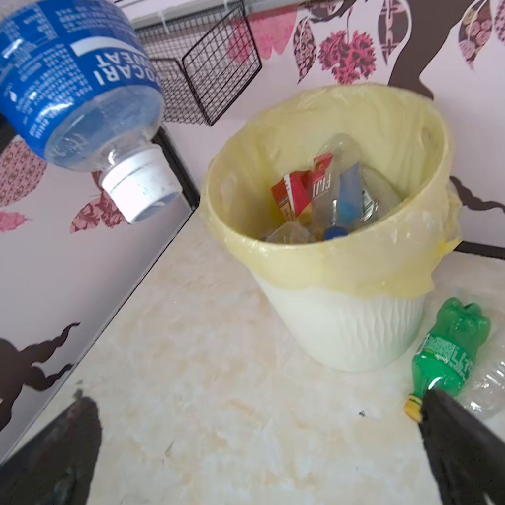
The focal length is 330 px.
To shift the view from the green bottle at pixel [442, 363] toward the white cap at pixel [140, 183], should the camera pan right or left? left
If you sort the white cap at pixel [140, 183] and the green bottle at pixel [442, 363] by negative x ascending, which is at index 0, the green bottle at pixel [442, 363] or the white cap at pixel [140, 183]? the green bottle
